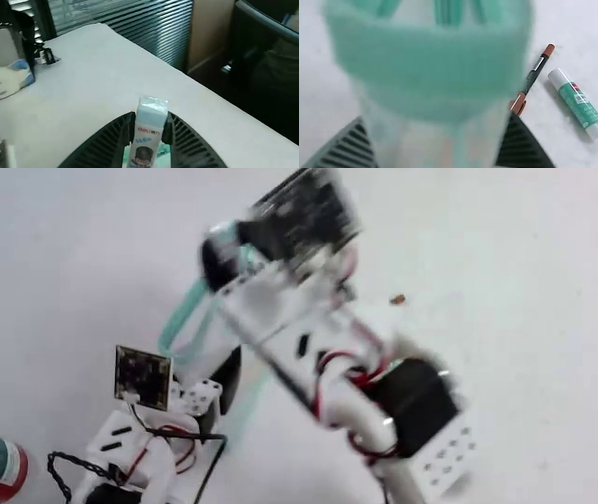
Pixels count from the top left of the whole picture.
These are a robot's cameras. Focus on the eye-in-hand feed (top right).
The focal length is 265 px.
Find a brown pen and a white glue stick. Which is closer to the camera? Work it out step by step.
Brown pen: pixel (532, 76), depth: about 29.7 cm
White glue stick: pixel (577, 103), depth: about 26.4 cm
Compare the depths: 26.4 < 29.7
Closer: white glue stick
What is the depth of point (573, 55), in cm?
33.2
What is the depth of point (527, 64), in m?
0.315
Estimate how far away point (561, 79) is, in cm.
28.6
